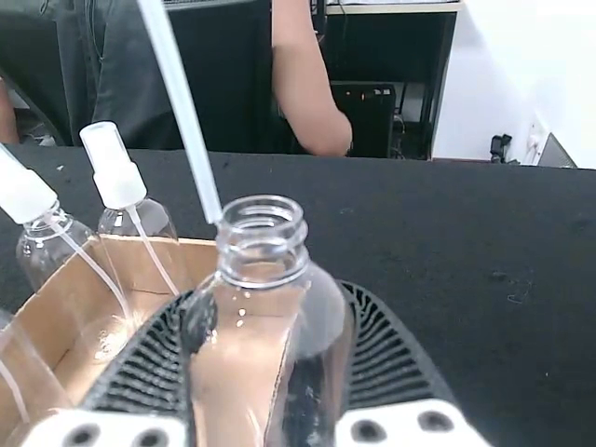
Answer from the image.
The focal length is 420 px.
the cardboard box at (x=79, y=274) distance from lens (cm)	23.8
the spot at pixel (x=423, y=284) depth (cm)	30.0
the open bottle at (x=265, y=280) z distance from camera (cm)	10.3
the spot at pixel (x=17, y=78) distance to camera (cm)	65.2
